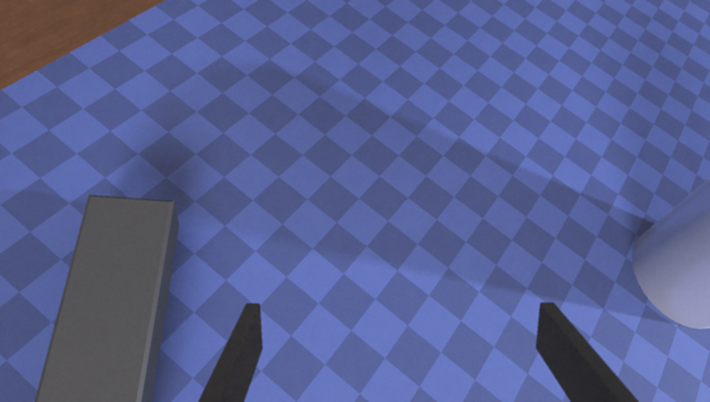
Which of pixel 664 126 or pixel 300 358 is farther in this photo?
pixel 664 126

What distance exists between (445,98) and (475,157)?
0.140ft

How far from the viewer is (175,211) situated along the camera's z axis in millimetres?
204

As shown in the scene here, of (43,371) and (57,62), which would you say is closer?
(43,371)

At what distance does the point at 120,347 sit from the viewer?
167mm

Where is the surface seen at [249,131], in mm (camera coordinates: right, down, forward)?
(-54, -35, 252)

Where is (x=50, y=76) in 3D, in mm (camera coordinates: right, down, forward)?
(-150, -61, 243)

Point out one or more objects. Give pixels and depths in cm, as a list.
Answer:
- block (113, 304): 17.4 cm

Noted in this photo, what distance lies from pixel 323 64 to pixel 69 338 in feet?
0.626

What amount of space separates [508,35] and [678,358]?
0.718ft

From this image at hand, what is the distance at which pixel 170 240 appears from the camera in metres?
0.197

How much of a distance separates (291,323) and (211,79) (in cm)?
13.8

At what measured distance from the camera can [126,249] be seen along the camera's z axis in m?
0.184

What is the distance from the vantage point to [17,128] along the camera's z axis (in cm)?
22.5

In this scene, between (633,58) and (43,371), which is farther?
(633,58)

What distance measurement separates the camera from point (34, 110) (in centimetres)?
23.2

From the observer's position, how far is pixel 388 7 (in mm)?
323

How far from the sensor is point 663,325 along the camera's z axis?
25.0cm
